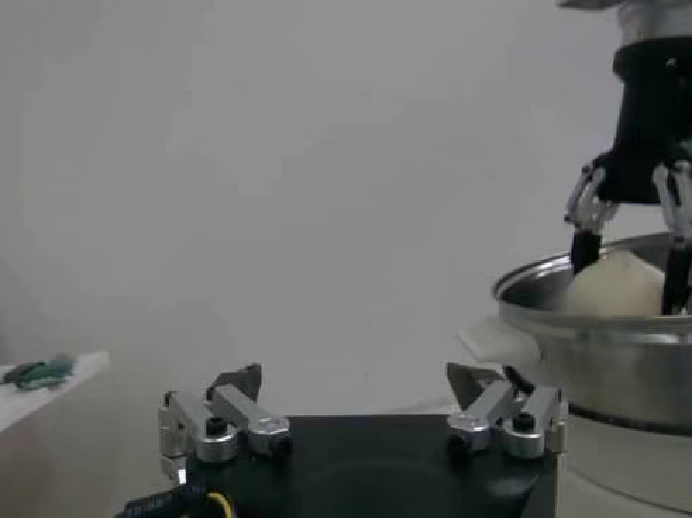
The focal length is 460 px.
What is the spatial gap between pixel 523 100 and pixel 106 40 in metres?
0.615

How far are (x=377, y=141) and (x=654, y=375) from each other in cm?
48.3

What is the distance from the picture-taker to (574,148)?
665mm

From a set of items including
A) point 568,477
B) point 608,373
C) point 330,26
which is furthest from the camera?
point 330,26

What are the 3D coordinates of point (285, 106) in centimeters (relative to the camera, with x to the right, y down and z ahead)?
(-8.9, -22.2, 67.3)

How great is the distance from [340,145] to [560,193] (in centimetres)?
32.3

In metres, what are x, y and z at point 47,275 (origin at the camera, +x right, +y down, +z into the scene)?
(-0.468, 0.025, 0.704)

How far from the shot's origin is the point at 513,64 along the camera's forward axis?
2.157 ft

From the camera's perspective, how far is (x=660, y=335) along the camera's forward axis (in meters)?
0.269

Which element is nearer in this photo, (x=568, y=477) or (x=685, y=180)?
(x=685, y=180)

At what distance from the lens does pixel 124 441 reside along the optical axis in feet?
2.374

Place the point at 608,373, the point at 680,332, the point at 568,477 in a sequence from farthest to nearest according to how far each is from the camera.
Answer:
the point at 568,477
the point at 608,373
the point at 680,332

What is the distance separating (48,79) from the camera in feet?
2.234

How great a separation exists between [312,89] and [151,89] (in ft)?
0.788

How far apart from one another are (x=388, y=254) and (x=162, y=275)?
1.130 ft

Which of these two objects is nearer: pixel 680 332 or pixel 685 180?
pixel 680 332

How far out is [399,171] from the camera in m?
0.676

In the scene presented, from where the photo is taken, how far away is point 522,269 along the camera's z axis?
48.6 centimetres

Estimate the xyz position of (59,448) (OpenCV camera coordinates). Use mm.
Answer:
(-464, 306, 725)

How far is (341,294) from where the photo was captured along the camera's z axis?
2.280 feet

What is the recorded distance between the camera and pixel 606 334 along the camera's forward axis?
0.289 metres

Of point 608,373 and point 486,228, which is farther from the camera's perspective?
point 486,228

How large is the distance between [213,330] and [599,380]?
1.793ft
